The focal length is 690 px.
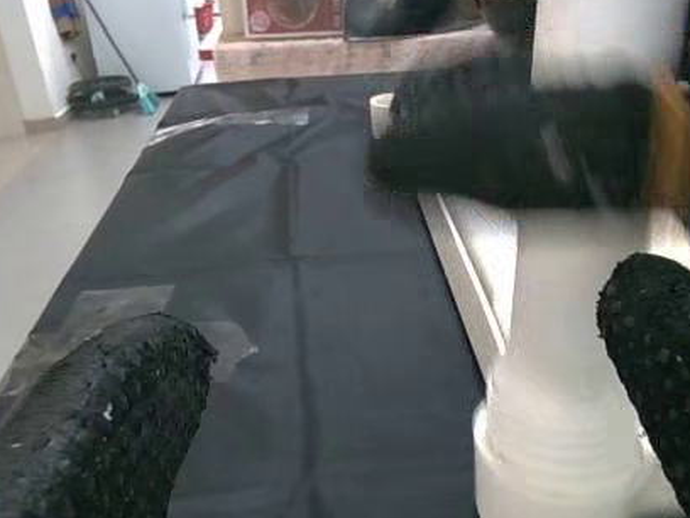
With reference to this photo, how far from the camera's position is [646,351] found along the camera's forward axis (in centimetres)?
8.7

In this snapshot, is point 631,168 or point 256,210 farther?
point 256,210

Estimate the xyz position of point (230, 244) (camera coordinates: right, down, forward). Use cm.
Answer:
(-7.2, -0.9, 44.1)

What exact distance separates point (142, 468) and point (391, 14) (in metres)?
1.144

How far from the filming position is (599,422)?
7.71 inches

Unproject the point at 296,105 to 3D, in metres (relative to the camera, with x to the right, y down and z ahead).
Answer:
(-0.051, -0.162, 0.733)

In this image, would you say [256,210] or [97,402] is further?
[256,210]

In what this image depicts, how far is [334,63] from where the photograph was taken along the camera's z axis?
3.704 feet

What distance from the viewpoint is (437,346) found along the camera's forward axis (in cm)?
32.4

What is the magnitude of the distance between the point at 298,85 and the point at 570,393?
0.686 metres

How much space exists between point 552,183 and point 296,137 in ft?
1.706

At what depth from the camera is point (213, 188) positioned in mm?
532

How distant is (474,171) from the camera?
13.7 centimetres

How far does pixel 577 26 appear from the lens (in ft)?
0.475

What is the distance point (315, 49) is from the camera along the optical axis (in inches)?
44.08

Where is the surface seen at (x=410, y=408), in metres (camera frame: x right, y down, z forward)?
(0.027, 0.062, 0.284)

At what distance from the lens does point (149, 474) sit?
0.253ft

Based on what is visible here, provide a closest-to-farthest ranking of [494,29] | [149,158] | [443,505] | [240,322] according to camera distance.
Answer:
1. [443,505]
2. [240,322]
3. [149,158]
4. [494,29]

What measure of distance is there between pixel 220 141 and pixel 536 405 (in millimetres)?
494

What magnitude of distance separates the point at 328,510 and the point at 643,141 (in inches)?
6.62

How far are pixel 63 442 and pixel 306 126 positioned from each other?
61.7 cm

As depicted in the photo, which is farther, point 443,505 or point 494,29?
point 494,29

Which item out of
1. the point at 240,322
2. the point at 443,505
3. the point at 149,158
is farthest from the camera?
the point at 149,158
